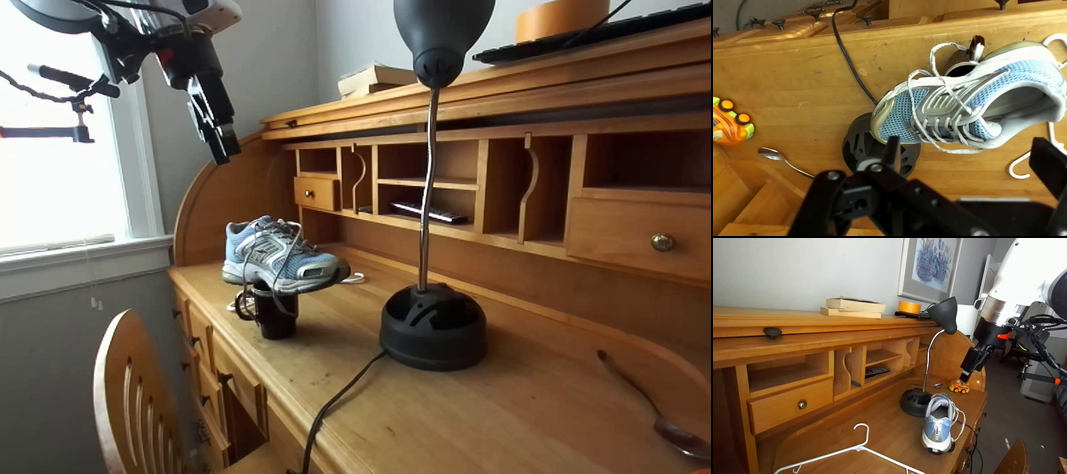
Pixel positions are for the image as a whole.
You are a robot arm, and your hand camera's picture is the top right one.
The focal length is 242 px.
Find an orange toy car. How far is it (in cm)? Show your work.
Location: (730, 124)
Edge pixels: (730, 100), (730, 145)
Span in the image = 145 - 100 = 45 px
True span ≈ 10.5 cm
Distance = focal length · true span / span in the image = 242 · 10.5 / 45 = 56.5 cm
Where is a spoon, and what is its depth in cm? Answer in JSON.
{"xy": [773, 153], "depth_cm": 62.6}
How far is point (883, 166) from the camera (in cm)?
11.7
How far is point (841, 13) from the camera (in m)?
0.66
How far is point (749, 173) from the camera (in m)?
0.68
